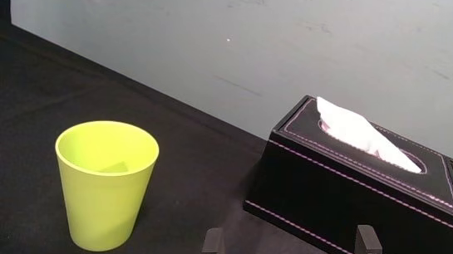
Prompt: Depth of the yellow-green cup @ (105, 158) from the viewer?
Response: The depth is 25.2 cm.

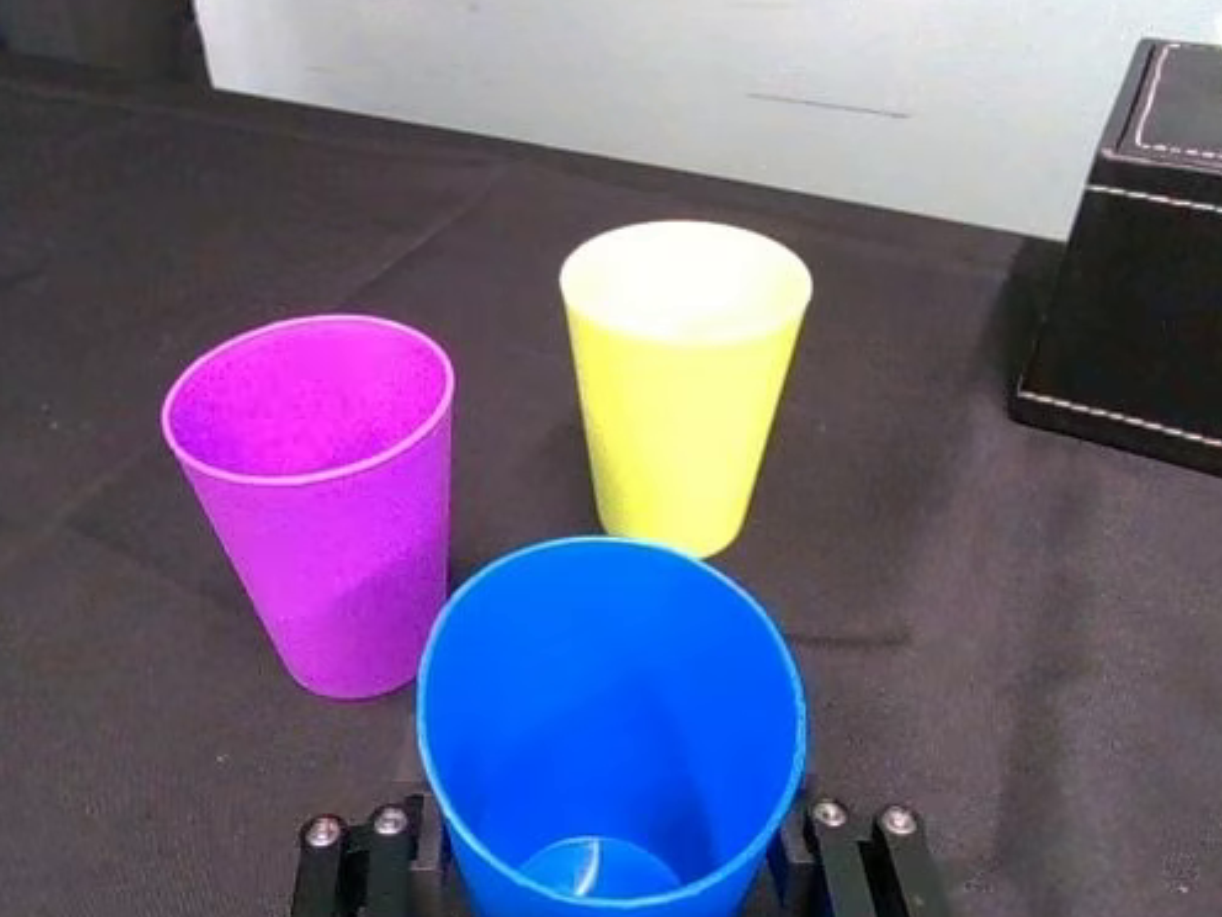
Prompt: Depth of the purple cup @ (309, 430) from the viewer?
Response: The depth is 25.2 cm.

